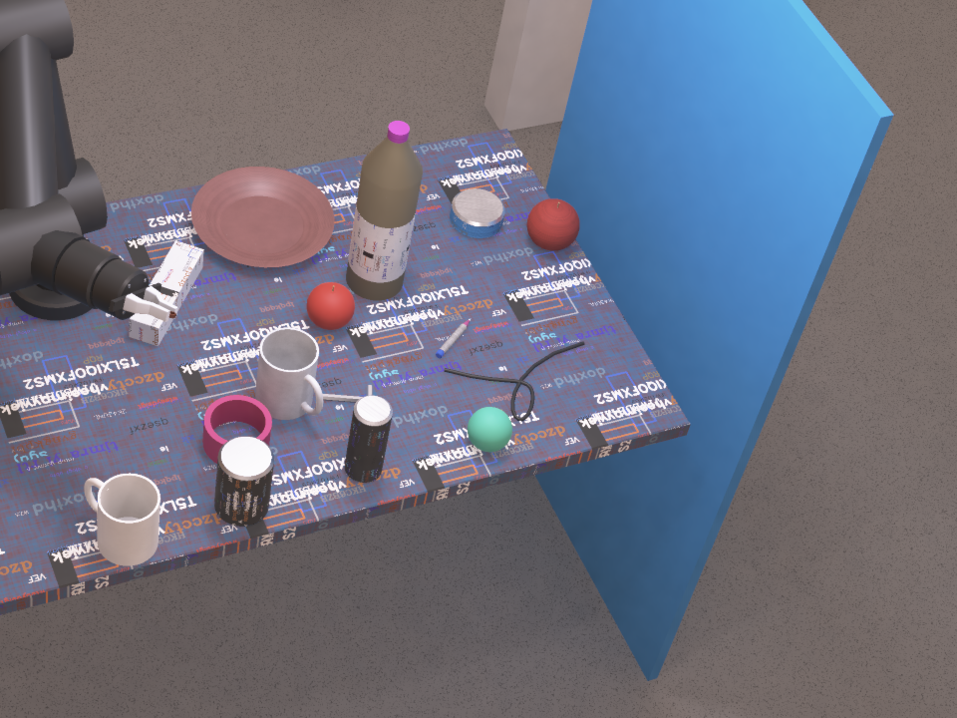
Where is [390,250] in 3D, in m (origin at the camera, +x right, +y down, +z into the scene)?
(-0.130, -0.159, 2.777)

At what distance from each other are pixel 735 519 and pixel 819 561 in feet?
0.59

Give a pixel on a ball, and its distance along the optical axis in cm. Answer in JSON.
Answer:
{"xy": [489, 429], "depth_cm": 264.8}

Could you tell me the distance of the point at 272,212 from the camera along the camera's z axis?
293.8 centimetres

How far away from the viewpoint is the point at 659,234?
9.821 feet

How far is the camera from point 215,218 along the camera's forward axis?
2906 millimetres

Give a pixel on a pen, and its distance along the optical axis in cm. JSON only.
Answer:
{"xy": [452, 339], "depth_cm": 281.1}

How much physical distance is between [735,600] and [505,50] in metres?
1.38

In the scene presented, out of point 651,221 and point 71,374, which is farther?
point 651,221

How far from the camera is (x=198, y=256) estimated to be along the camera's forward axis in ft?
9.20

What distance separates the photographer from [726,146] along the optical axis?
2749 mm

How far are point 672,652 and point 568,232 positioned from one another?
91.5 cm

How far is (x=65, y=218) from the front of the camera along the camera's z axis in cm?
239.4

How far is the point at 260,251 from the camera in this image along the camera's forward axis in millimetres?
2879

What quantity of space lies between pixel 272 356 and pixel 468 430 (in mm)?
297

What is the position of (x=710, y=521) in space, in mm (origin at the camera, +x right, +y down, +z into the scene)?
(374, 261, 3043)

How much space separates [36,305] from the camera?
8.877 feet

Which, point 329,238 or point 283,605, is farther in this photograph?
point 283,605

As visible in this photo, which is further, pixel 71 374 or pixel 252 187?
pixel 252 187
